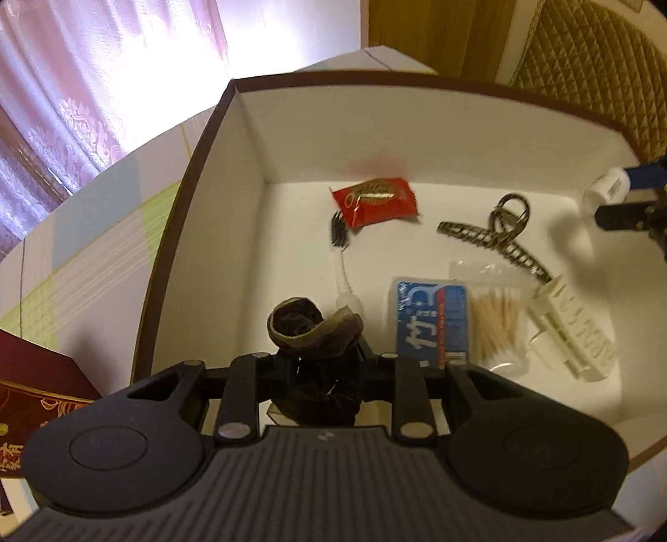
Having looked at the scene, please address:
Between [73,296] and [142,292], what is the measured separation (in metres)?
0.100

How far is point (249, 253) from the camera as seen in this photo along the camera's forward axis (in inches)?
9.43

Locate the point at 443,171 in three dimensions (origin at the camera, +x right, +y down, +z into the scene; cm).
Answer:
(10.4, -8.5, 25.5)

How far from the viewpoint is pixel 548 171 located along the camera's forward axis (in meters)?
0.232

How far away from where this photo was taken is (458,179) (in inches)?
10.33

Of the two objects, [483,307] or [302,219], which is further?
[302,219]

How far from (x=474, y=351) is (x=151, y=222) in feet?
1.004

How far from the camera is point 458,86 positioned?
0.176m

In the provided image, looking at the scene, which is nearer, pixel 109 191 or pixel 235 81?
pixel 235 81

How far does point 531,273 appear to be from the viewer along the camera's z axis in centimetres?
22.6

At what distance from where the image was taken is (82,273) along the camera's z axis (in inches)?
10.03

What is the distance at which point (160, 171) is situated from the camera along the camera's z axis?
12.14 inches

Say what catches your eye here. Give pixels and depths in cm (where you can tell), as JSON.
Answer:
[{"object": "red snack packet", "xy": [375, 200], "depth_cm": 23.7}, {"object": "white clip", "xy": [571, 329], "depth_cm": 16.3}, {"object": "brown fabric scrunchie", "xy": [310, 327]}, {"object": "small brush", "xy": [340, 233], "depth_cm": 23.9}, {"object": "pastel checked cloth", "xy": [104, 233], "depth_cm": 27.6}, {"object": "dark red lid", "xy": [34, 383]}]

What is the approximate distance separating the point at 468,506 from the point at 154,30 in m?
1.277

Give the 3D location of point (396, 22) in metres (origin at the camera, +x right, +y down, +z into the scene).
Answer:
(0.117, -0.412, 0.395)

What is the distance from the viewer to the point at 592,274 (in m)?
0.222

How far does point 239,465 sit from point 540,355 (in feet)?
0.778

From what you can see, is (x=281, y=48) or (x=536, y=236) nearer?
(x=536, y=236)
